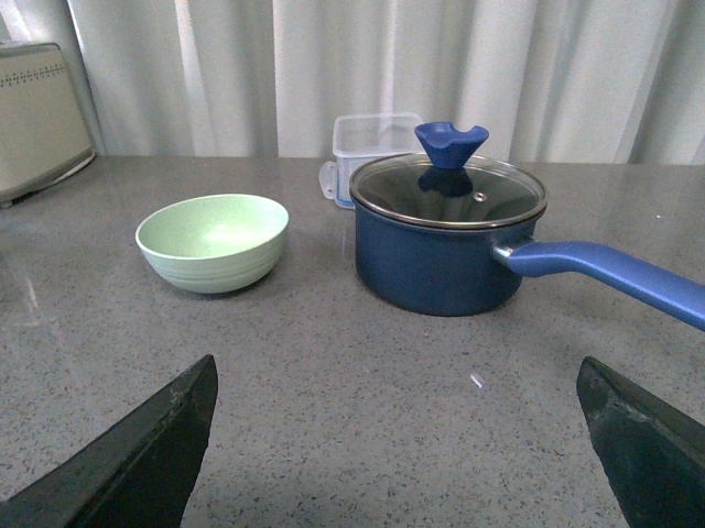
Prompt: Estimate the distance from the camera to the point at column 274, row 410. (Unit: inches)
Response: 11 inches

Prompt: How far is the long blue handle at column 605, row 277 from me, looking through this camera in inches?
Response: 10 inches

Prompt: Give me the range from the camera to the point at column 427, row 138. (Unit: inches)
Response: 14 inches

